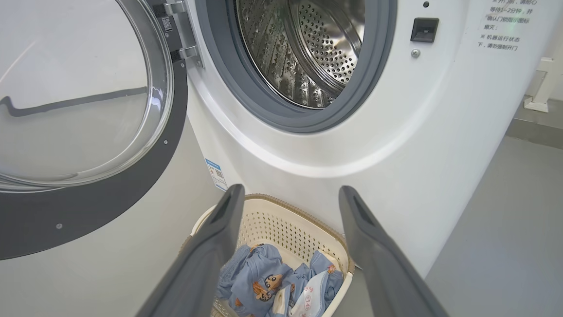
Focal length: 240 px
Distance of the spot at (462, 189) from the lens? 0.259 m
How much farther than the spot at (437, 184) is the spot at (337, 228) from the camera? 0.167 m
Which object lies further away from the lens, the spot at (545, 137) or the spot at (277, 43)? the spot at (545, 137)
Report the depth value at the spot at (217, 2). 0.378 m
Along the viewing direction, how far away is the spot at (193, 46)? 0.432 m
